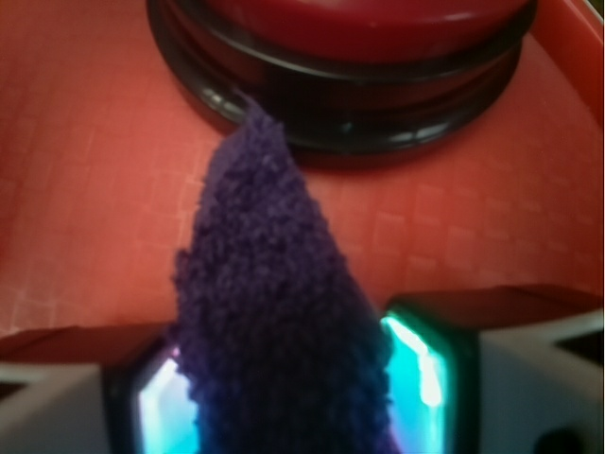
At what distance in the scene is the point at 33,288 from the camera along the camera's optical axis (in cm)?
6.3

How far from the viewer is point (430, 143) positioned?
0.204ft

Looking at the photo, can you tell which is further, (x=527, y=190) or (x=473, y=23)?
(x=527, y=190)

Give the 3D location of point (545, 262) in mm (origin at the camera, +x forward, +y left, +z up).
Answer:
(66, -58, -7)

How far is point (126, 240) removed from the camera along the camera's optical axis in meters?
0.065

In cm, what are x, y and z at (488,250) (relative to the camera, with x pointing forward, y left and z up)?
(6.6, -4.4, -0.4)

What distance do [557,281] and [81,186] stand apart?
0.108 meters

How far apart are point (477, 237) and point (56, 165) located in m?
0.095

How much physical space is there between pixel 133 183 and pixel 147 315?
28mm

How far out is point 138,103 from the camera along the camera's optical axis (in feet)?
0.228

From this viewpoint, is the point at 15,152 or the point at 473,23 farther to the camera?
the point at 15,152

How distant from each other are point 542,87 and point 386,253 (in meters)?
0.060

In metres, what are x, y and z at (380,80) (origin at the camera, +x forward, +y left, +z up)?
(0.048, -0.015, 0.024)

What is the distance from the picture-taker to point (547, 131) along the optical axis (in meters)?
0.070

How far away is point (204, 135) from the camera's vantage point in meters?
0.069

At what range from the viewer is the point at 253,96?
0.190 ft

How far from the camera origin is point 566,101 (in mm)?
72

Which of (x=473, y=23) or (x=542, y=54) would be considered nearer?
(x=473, y=23)

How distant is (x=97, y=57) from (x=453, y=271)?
0.315 ft

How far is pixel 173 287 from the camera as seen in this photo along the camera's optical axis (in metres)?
0.064

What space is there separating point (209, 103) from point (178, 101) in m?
0.014
